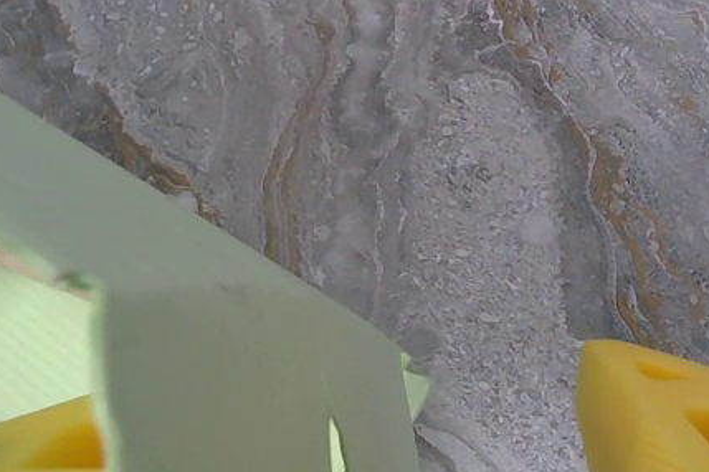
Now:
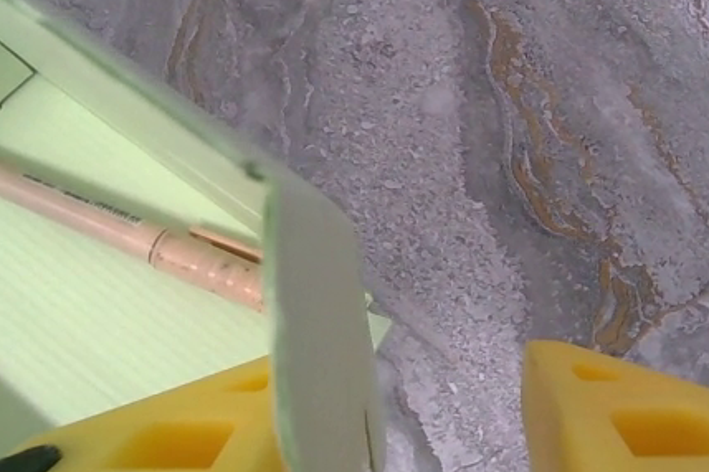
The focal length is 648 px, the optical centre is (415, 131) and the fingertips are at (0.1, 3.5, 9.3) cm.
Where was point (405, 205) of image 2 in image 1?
[503, 341]
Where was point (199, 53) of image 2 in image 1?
[293, 173]
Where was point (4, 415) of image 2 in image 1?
out of view
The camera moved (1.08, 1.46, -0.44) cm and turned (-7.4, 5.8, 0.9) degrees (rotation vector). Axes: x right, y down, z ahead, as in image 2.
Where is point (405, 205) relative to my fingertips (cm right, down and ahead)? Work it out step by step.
In image 1: (503, 341)
Lens distortion: small
Without the rotation = (503, 341) rotated by (7.4, -5.8, -0.9) degrees = (438, 249)
Disparity in y = 249 − 205 = 44 px
Pixels from centre = 249 − 131 = 118 px
Depth = (focal length × move down − pixels from centre × move ahead) ÷ disparity = (648 × 1.46 − 118 × (-0.44)) ÷ 44 = (946.08 − (-51.92)) ÷ 44 = 998 ÷ 44 = 22.7 cm
Right of the camera = (x − centre x) × depth ÷ focal length = (405 − 415) × 22.7 ÷ 648 = -0.4 cm
Down from the camera = (y − centre y) × depth ÷ focal length = (205 − 131) × 22.7 ÷ 648 = 2.6 cm
Offset = (right, down, depth) − fingertips = (-0.4, 2.6, 22.7) − (0.1, 3.5, 9.3) = (-0.5, -0.9, 13.4) cm
Between the fingers? no
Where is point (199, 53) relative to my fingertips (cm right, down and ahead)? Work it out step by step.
In image 1: (293, 173)
Lens distortion: small
Without the rotation = (293, 173) rotated by (7.4, -5.8, -0.9) degrees = (224, 92)
Disparity in y = 92 − 53 = 39 px
Pixels from centre = 92 − 131 = -39 px
Depth = (focal length × move down − pixels from centre × move ahead) ÷ disparity = (648 × 1.46 − (-39) × (-0.44)) ÷ 39 = (946.08 − 17.16) ÷ 39 = 928.92 ÷ 39 = 23.8 cm
Right of the camera = (x − centre x) × depth ÷ focal length = (199 − 415) × 23.8 ÷ 648 = -7.9 cm
Down from the camera = (y − centre y) × depth ÷ focal length = (53 − 131) × 23.8 ÷ 648 = -2.9 cm
Offset = (right, down, depth) − fingertips = (-7.9, -2.9, 23.8) − (0.1, 3.5, 9.3) = (-8.0, -6.4, 14.5) cm
Between the fingers? no
